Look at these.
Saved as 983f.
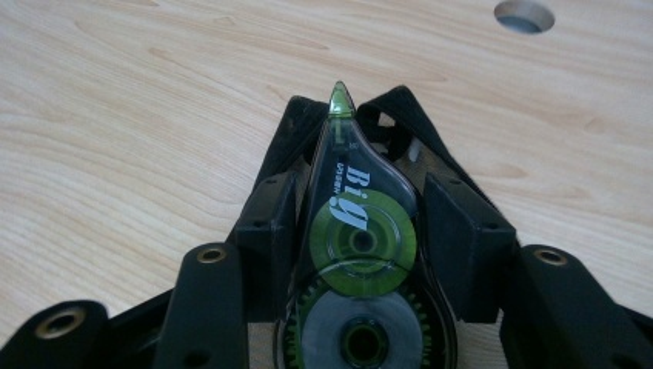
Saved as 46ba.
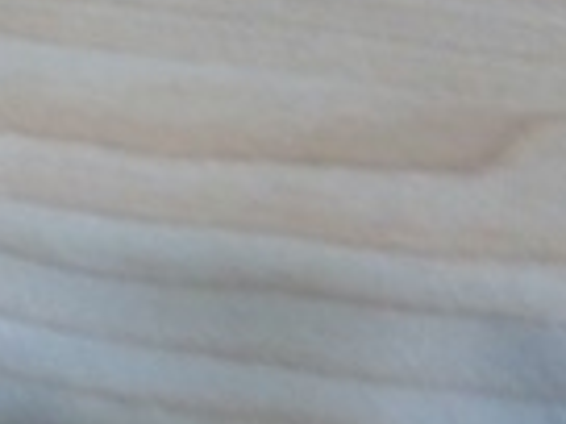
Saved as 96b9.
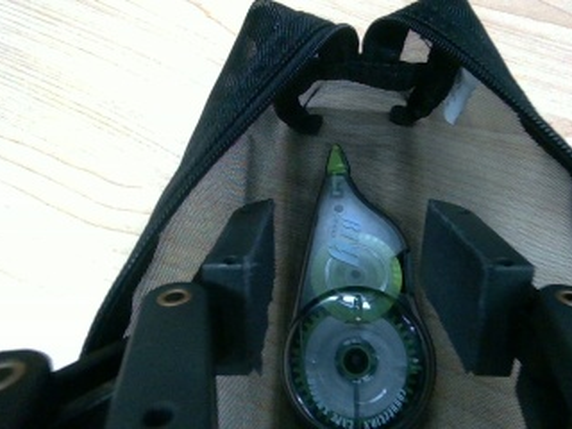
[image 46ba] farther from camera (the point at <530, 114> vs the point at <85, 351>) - the point at <530, 114>
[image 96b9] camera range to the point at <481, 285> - 69 millimeters
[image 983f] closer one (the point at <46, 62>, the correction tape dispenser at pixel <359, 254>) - the correction tape dispenser at pixel <359, 254>
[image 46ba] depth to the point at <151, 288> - 120 millimeters
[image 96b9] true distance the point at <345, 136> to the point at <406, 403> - 104 millimeters
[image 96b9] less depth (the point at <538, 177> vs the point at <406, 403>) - the point at <406, 403>
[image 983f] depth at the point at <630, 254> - 184 millimeters
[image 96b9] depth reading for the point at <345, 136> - 162 millimeters
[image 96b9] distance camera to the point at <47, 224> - 163 millimeters
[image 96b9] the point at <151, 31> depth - 188 millimeters
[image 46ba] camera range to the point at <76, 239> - 123 millimeters
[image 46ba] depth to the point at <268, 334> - 118 millimeters
